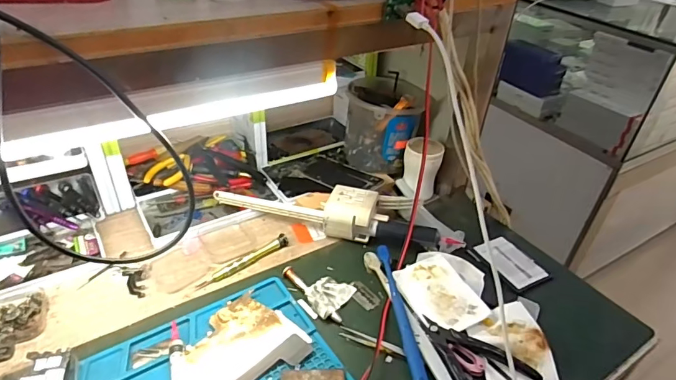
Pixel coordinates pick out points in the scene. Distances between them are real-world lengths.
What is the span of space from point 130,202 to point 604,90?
110.1cm

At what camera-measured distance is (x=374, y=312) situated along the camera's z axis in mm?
496

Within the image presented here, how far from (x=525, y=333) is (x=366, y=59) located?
46.7cm

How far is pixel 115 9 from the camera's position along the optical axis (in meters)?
0.482

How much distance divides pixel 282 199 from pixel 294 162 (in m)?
0.108

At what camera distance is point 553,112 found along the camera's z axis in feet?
3.926

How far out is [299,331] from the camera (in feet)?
1.495

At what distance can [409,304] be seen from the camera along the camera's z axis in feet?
1.632

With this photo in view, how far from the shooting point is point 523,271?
555mm

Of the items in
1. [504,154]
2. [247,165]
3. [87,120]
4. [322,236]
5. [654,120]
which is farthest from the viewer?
[504,154]

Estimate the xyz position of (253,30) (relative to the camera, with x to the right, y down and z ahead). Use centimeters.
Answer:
(-7.1, -13.3, 37.1)

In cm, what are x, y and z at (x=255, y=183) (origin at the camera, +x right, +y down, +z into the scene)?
(-12.5, -1.0, 67.8)

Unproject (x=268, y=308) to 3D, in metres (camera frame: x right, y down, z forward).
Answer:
(-0.075, 0.129, 0.485)

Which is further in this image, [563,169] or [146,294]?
[563,169]

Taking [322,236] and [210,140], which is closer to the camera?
[322,236]

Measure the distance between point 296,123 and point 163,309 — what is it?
17.08 inches

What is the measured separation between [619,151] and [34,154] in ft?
3.868

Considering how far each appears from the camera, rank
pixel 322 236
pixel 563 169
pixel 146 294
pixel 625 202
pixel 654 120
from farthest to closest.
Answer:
pixel 625 202, pixel 563 169, pixel 654 120, pixel 322 236, pixel 146 294

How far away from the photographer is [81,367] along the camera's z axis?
416 millimetres

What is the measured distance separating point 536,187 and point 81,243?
1161mm

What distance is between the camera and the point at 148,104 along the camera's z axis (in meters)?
0.343

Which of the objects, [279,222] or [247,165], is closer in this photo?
[279,222]

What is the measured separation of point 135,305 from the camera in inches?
19.45
